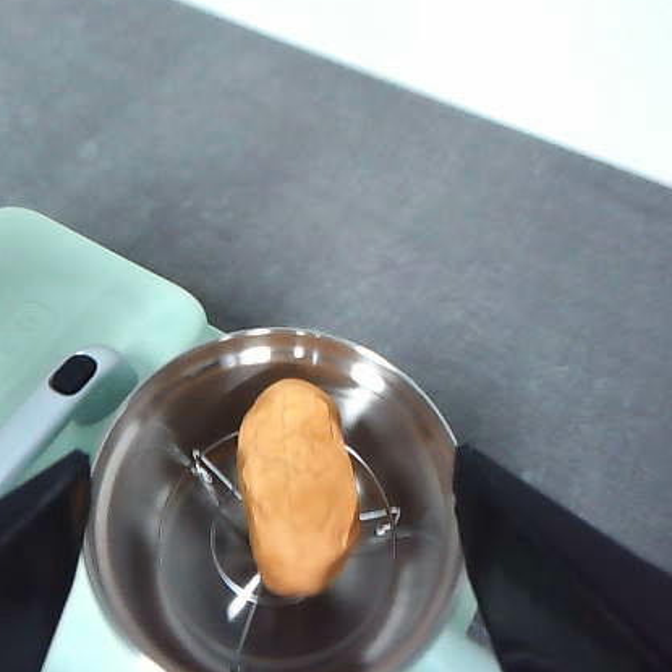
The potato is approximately 4.8 cm in width.
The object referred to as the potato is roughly 8.8 cm long.
